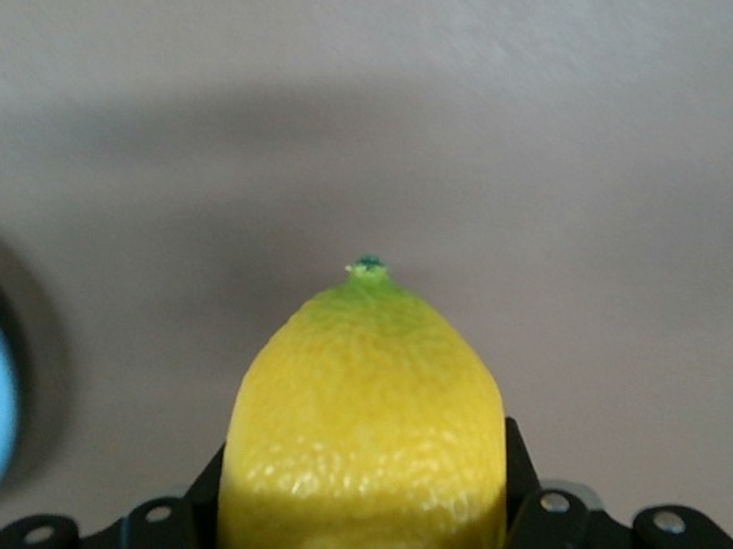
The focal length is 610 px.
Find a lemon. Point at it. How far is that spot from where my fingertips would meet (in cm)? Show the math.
Where the fingertips would meet: at (376, 441), depth ~ 16.4 cm
Lemon: at (361, 485), depth ~ 9.6 cm
Forward = object depth - fingertip depth = 9.6 - 16.4 = -6.8 cm
Right of the fingertips ~ 0.2 cm
Down from the fingertips ~ -1.8 cm
Distance = sqrt(forward**2 + right**2 + down**2) = sqrt((-6.8)**2 + 0.2**2 + (-1.8)**2) = 7.0 cm
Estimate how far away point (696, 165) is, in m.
0.306
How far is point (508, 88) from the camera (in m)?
0.296
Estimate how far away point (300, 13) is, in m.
0.286
